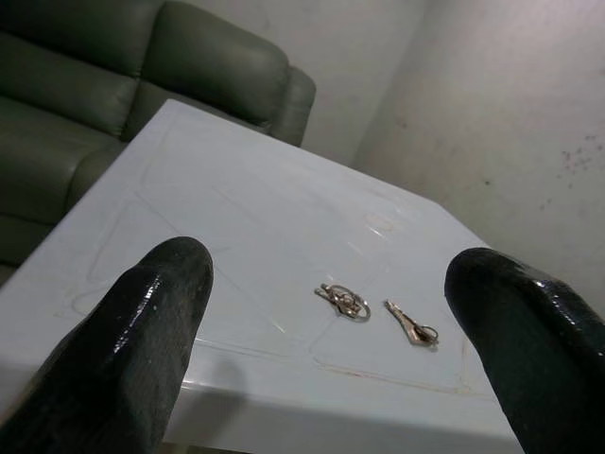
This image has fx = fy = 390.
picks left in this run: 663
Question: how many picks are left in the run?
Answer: 663 picks

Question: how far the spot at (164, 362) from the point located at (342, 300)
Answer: 26.2 cm or so.

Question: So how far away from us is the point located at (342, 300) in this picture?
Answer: Close to 32.6 cm.

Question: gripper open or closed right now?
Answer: Open

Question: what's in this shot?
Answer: Two small metallic pieces with loops sit on a white tabletop between two black gripper fingers, with a dark green sofa and a pale wall behind.

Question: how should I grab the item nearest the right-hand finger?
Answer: Go in low, pinch its narrow body lightly

